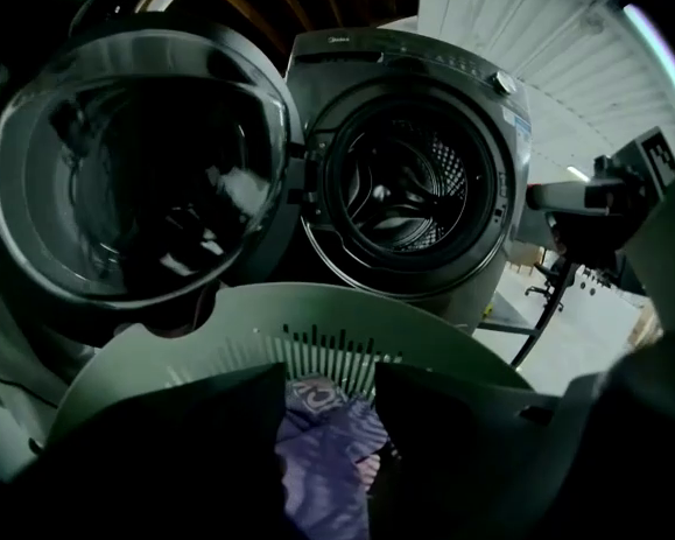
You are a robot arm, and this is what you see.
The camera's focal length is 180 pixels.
Prompt: Distance of the spot at (247, 299) from the lens?
[A] 20.3 cm
[B] 12.1 cm
Response: A

Prompt: From where this photo was taken, how far away is the spot at (342, 317)?
[A] 46.7 cm
[B] 10.4 cm
[C] 22.1 cm
Response: C

Prompt: Could you estimate how far the spot at (275, 258) is from the camera?
[A] 65.3 cm
[B] 6.7 cm
[C] 30.6 cm
[D] 14.4 cm
Response: C

Prompt: Work out how far the spot at (330, 310) is from the camera's viewpoint.
[A] 32.9 cm
[B] 22.0 cm
Response: B

Prompt: Find the depth of the spot at (349, 292).
[A] 11.4 cm
[B] 20.6 cm
Response: B

Prompt: Need depth of the spot at (316, 193) from the camera.
[A] 73.0 cm
[B] 8.0 cm
[C] 34.9 cm
[D] 16.7 cm
Response: C

Prompt: Let me know the depth of the spot at (187, 343).
[A] 30.1 cm
[B] 57.9 cm
[C] 15.6 cm
[D] 8.1 cm
Response: C

